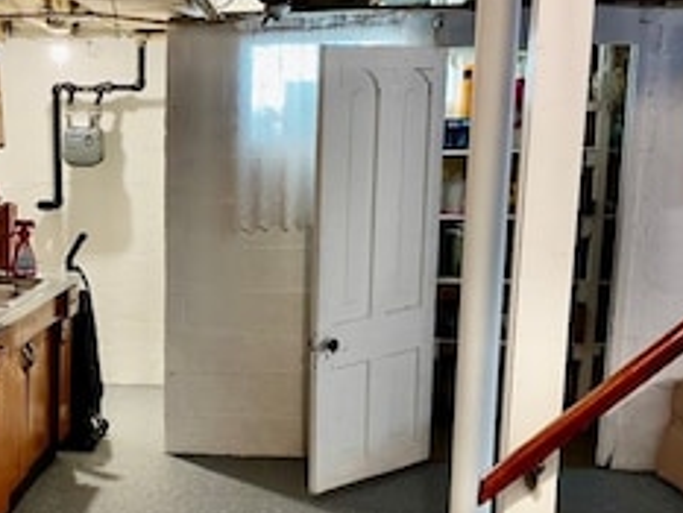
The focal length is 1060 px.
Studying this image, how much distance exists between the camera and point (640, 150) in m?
5.09

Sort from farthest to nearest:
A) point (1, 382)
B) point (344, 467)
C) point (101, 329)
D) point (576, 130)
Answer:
point (101, 329)
point (344, 467)
point (1, 382)
point (576, 130)

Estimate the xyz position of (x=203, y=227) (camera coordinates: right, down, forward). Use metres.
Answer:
(-0.64, -0.14, 4.91)

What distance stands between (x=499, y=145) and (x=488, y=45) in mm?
289

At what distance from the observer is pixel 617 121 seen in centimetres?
530

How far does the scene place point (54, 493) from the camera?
4.33m

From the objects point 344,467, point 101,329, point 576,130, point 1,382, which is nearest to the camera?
point 576,130

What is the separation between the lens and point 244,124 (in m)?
4.89

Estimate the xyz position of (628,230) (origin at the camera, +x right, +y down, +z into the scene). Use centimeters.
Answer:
(126, -10, 511)

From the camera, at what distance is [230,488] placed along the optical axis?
15.0 feet

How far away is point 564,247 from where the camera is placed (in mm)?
2436

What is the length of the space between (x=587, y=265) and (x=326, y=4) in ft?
5.76

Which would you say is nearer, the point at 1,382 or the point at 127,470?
the point at 1,382

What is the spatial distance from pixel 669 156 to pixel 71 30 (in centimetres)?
322

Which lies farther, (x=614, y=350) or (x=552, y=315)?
(x=614, y=350)

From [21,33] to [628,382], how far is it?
15.4 ft

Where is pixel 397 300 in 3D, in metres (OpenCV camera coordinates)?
(0.23, 0.20, 4.73)

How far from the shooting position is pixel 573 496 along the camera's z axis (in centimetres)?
472

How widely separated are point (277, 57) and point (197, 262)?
99 cm

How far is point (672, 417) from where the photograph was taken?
510cm

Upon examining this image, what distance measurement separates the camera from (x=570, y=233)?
244cm

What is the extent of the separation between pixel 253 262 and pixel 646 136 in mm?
1816

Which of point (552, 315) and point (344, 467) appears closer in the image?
point (552, 315)
